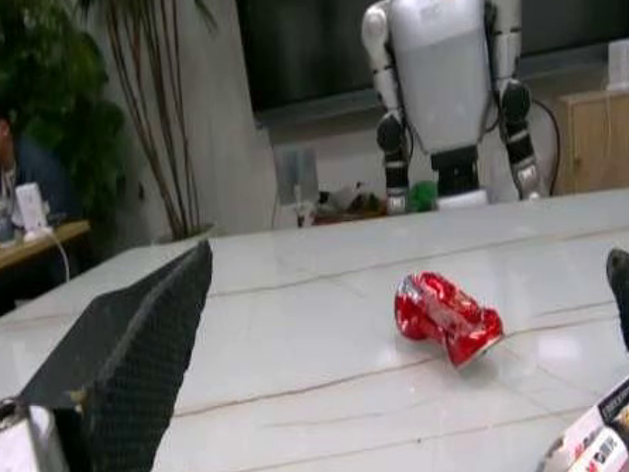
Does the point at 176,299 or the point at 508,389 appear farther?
the point at 508,389

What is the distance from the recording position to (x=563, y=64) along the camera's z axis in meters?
2.056

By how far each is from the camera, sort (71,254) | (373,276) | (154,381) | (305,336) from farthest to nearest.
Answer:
(71,254) > (373,276) > (305,336) > (154,381)

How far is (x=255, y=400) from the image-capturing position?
1.550ft

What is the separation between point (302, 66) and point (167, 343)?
2557 millimetres

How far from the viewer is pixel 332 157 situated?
272.6 cm

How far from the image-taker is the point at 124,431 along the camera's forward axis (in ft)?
0.273

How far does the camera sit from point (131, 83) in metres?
2.838

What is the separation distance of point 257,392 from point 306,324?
0.128 metres

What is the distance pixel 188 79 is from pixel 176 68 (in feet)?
0.792

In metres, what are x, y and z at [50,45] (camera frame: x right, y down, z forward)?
(-1.367, -0.741, 2.531)

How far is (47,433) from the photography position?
0.071m

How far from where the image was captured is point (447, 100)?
38.45 inches

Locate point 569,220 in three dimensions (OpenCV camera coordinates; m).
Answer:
(0.421, -0.019, 0.719)

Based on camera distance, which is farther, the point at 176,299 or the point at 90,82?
the point at 90,82

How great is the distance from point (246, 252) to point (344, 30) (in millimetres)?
1713

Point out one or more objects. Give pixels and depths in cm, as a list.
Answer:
- sachet (594, 452): 26.4 cm
- red wrapper (447, 317): 42.7 cm

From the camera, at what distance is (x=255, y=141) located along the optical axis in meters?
2.887
